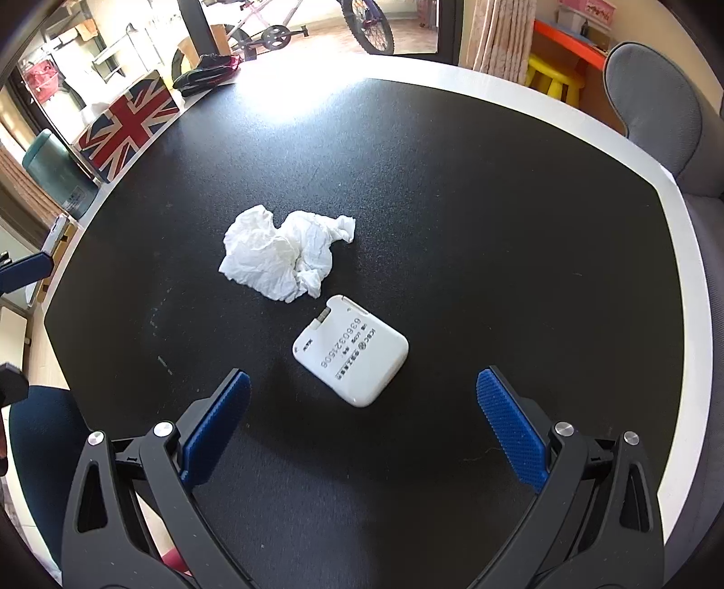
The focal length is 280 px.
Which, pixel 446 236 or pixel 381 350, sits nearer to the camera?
pixel 381 350

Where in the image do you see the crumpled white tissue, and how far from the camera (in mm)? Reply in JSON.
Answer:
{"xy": [283, 253], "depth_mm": 132}

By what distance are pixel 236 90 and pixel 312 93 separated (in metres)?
0.150

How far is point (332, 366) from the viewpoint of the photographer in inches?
4.95

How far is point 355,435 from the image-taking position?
0.120m

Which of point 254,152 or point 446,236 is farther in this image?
point 254,152

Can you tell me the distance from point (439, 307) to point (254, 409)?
0.362 ft

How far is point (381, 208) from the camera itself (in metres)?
0.169

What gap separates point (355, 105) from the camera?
22.5 cm

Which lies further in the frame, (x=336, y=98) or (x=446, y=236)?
(x=336, y=98)

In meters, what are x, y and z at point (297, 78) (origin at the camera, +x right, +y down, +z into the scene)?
(-0.083, -0.277, 0.273)

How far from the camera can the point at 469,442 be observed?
0.112 meters

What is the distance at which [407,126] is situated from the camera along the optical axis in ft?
0.664

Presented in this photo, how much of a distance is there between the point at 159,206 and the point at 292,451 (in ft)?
0.792

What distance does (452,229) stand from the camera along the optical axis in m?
0.158

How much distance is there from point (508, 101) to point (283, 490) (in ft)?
1.252

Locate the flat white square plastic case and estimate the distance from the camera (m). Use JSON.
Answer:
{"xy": [350, 349], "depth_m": 0.128}

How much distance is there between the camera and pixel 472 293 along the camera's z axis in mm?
141

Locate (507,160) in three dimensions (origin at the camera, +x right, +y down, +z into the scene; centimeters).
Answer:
(11.4, -10.4, 17.9)
